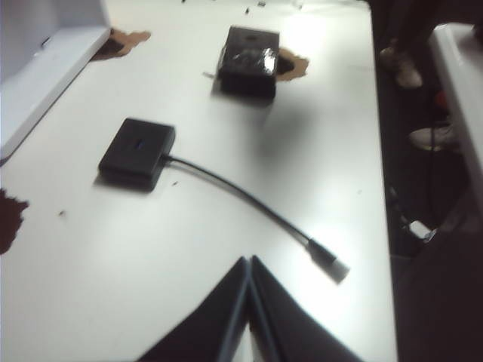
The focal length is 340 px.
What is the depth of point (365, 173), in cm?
35.5
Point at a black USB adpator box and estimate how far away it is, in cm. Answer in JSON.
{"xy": [131, 162], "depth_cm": 31.4}
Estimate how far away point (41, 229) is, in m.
0.30
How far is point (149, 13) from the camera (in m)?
0.51
